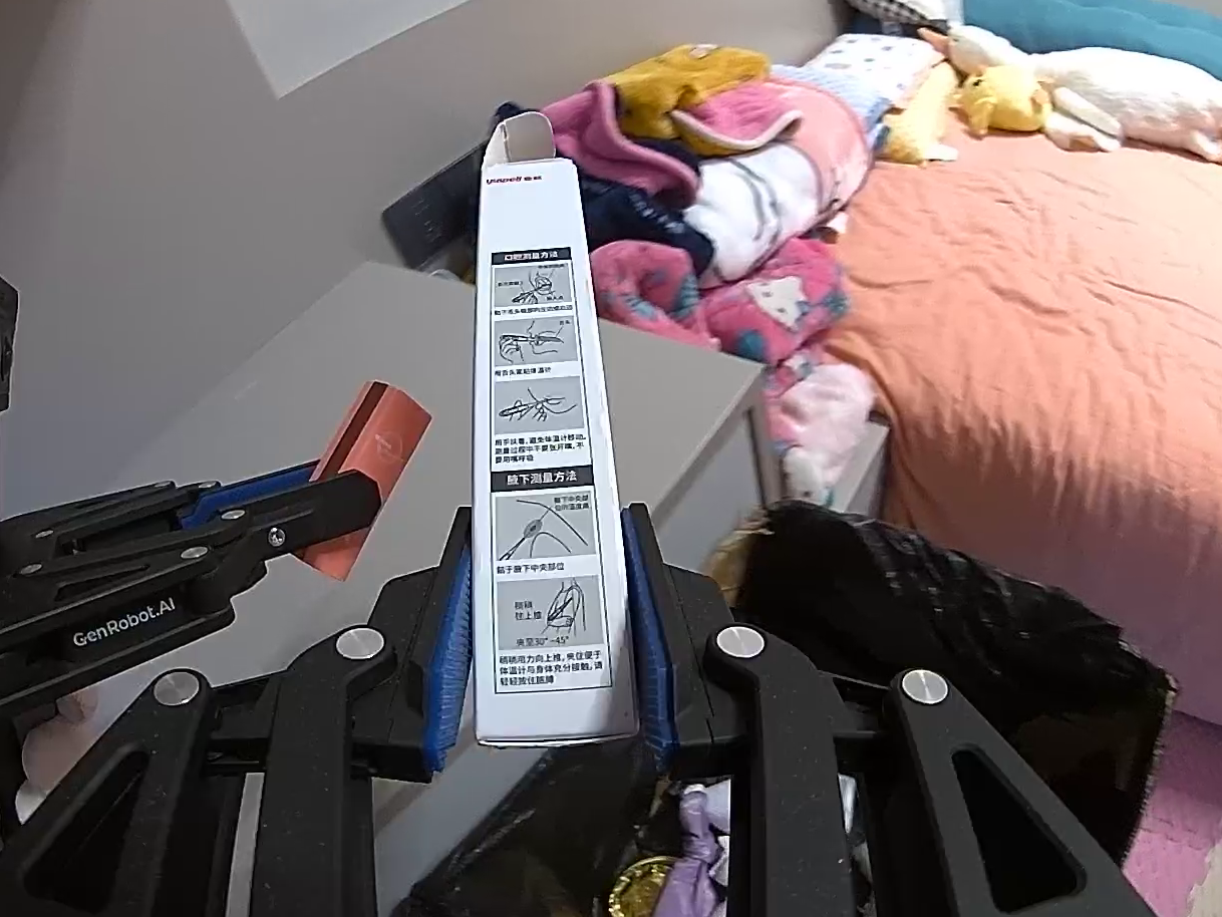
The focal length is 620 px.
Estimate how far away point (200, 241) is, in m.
0.545
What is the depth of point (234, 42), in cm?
49.9
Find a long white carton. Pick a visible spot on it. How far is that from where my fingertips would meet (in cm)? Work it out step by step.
Where the fingertips would meet: at (560, 544), depth ≈ 12.9 cm
Long white carton: at (554, 674), depth ≈ 9.0 cm
Forward = object depth - fingertip depth = 9.0 - 12.9 = -3.9 cm
Right of the fingertips ≈ -0.1 cm
Down from the fingertips ≈ 1.2 cm
Total distance = √(forward² + right² + down²) = √((-3.9)² + (-0.1)² + 1.2²) = 4.1 cm
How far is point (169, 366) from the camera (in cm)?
55.4
